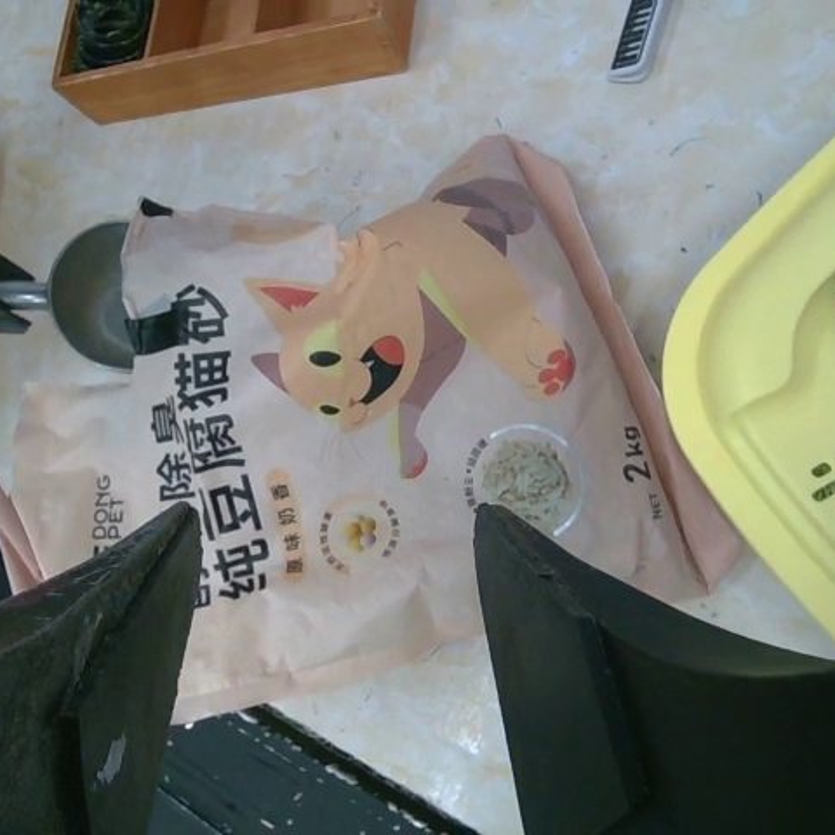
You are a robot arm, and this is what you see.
Question: If we cropped this photo down to only its left half, would the litter box at pixel [788, 409] still be in it?
Answer: no

Question: For a grab at the centre of this view, which way should the robot correct to get the brown wooden compartment tray at pixel [213, 51], right or left?
Answer: left

